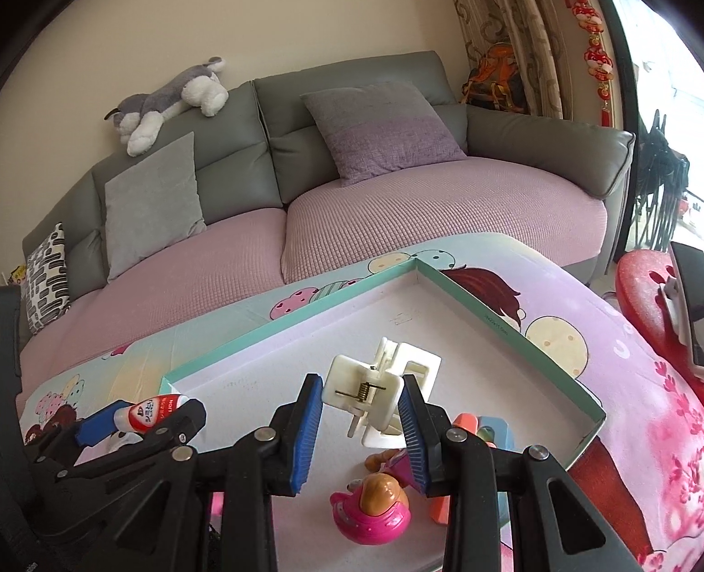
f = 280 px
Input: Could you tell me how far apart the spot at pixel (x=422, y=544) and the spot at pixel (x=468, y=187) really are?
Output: Looks like 23.8in.
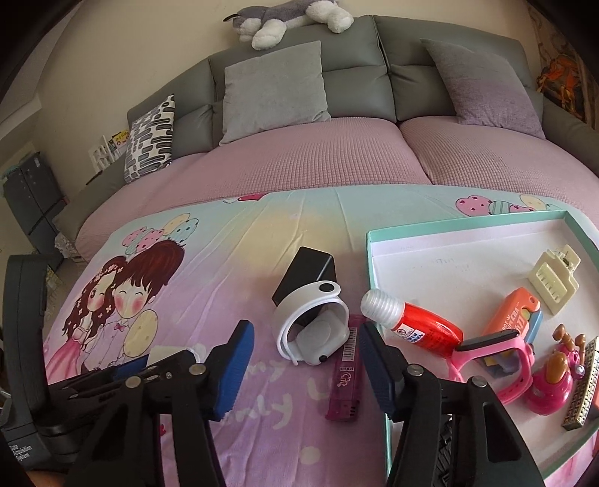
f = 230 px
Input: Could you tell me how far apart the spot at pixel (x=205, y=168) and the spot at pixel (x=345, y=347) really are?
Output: Looks like 24.3in.
